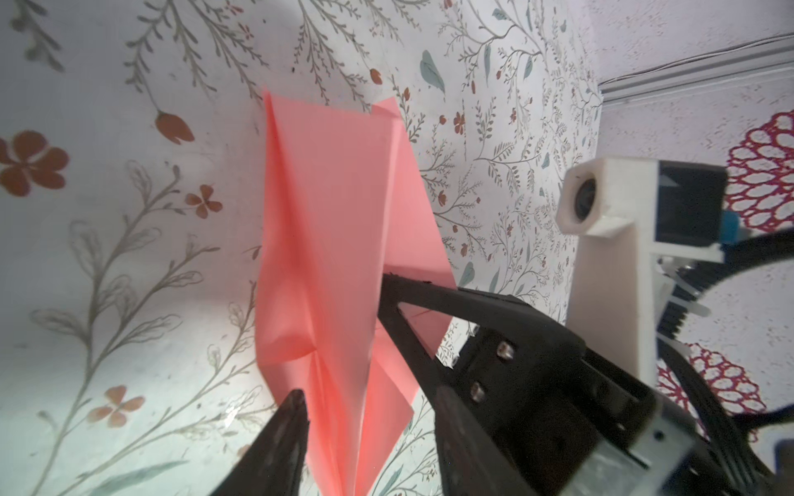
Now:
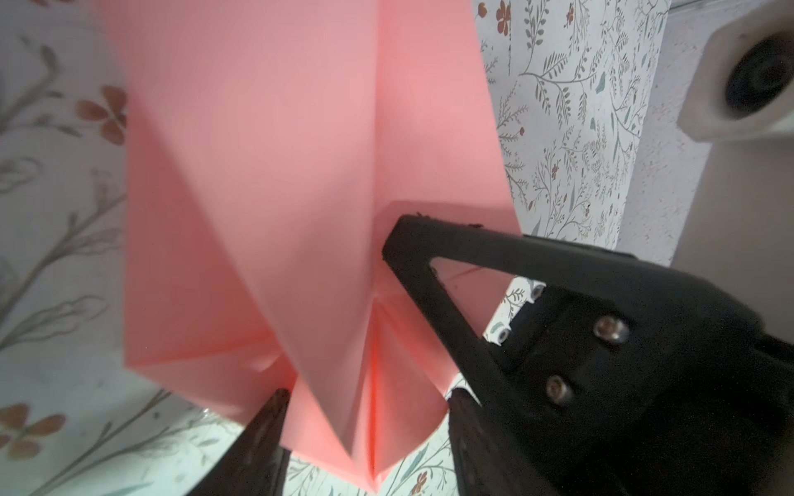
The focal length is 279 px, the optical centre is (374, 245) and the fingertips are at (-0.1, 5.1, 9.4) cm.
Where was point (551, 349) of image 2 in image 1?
[478, 366]
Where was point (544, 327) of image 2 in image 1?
[476, 351]
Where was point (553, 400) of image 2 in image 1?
[474, 398]
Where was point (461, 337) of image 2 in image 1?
[416, 358]
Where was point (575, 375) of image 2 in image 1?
[486, 382]
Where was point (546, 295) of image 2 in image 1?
[480, 331]
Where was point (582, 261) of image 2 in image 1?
[485, 307]
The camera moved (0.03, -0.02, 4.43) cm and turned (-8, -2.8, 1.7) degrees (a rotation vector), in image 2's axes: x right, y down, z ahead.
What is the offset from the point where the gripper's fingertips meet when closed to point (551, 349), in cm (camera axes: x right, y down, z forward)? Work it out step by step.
Match in image 1: (478, 366)
Lens distortion: small
Corrected for the turn = (478, 366) rotated by (8, 2.8, -1.7) degrees = (491, 321)
Parallax in x = 491 - 551 = -60 px
Pixels from centre = 491 - 374 = 117 px
Depth = (focal length × move right - pixels from centre × move ahead) / parallax = (279 × 0.03 - 117 × 4.43) / (-60) = (8.37 - 518.31) / (-60) = -509.94 / (-60) = 8.5 cm
Right of the camera ≈ 5.5 cm
Down from the camera ≈ 3.0 cm
Offset = (right, down, depth) - fingertips = (5.5, 3.0, 8.5) - (-0.1, 5.1, 9.4) = (5.6, -2.1, -0.9) cm
Between the fingers? no
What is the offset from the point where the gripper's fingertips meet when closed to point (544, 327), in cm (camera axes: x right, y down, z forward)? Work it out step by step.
Match in image 1: (476, 351)
Lens distortion: small
Corrected for the turn = (476, 351) rotated by (8, 2.8, -1.7) degrees = (490, 307)
Parallax in x = 490 - 544 = -54 px
Pixels from centre = 490 - 374 = 116 px
Depth = (focal length × move right - pixels from centre × move ahead) / parallax = (279 × 0.03 - 116 × 4.43) / (-54) = (8.37 - 513.88) / (-54) = -505.51 / (-54) = 9.4 cm
Right of the camera ≈ 5.8 cm
Down from the camera ≈ 2.6 cm
Offset = (right, down, depth) - fingertips = (5.8, 2.6, 9.4) - (-0.1, 5.1, 9.4) = (5.9, -2.5, 0.0) cm
Between the fingers? no
